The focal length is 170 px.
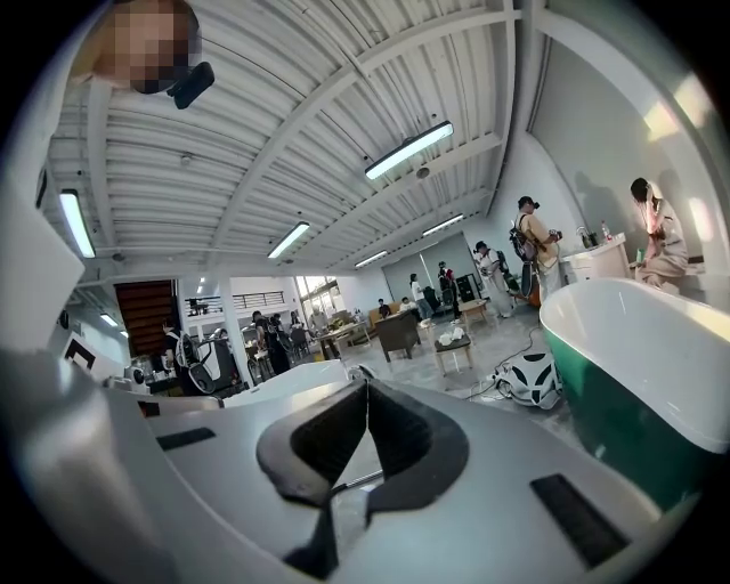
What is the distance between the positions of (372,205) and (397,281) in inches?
97.68

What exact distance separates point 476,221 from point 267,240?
5234 mm

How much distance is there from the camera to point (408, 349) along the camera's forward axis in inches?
109.44

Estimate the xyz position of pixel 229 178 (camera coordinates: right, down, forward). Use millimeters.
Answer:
(-1692, -1386, 1536)

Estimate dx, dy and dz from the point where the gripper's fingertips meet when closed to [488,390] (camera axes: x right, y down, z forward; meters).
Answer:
(1.029, 0.788, 1.070)

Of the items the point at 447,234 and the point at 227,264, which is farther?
the point at 447,234

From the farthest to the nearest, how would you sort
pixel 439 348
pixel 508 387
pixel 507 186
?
pixel 507 186 > pixel 439 348 > pixel 508 387

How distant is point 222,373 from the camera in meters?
2.79

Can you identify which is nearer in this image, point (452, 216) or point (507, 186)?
point (507, 186)

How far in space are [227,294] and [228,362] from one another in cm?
146.4

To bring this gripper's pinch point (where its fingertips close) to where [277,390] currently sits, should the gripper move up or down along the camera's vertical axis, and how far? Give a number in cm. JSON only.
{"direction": "down", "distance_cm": 84.6}

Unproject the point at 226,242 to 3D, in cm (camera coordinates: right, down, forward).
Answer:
(-261.9, -91.6, 258.6)

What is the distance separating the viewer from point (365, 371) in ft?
6.05

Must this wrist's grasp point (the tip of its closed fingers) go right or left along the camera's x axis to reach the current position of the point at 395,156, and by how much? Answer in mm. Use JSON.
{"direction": "right", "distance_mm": 324}

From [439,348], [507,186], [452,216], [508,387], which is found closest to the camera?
[508,387]

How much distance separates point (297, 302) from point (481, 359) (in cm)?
450.1

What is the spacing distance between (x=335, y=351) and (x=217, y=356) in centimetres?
279.5

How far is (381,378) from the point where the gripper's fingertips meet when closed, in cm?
256.4

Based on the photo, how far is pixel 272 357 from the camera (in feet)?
9.88

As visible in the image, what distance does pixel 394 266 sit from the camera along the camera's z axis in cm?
494.0

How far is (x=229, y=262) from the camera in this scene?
3223mm

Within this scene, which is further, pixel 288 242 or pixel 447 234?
pixel 447 234

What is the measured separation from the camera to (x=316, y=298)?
4.70 m

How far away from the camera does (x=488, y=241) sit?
13.560 feet

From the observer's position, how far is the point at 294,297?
4.81 meters

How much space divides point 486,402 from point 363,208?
3311mm

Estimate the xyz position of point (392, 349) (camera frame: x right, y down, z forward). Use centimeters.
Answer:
(42.2, 100.2, 289.7)
